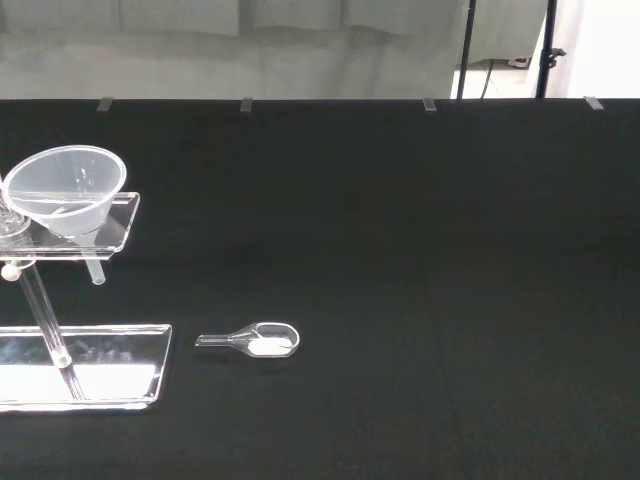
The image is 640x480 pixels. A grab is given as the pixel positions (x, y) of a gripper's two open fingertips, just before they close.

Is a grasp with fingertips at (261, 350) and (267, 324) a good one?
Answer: Yes

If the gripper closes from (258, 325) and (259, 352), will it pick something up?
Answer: Yes

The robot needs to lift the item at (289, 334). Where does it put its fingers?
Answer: [[264, 353], [265, 320]]

